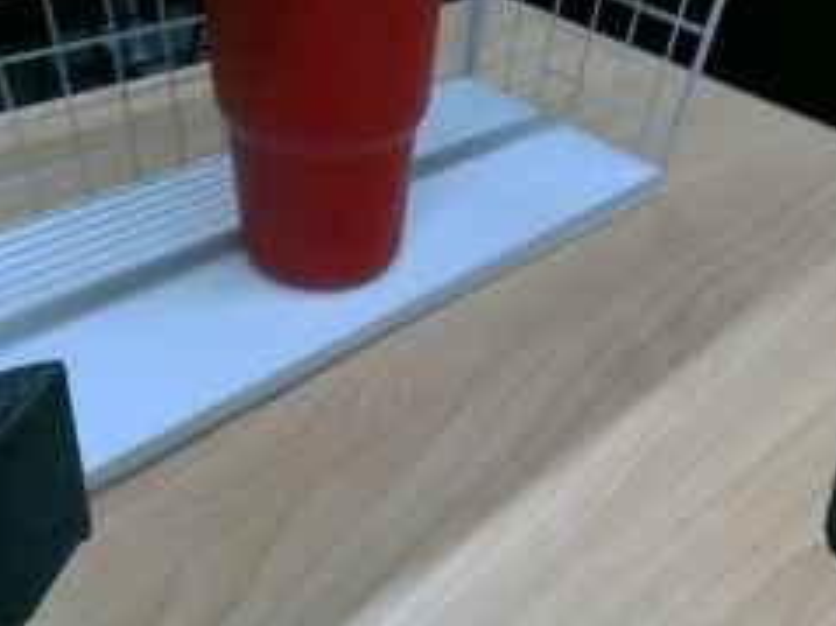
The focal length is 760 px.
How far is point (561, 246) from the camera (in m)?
0.40
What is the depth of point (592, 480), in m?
0.29
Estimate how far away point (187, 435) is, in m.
0.28
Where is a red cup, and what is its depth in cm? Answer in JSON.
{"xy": [323, 47], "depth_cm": 25.1}
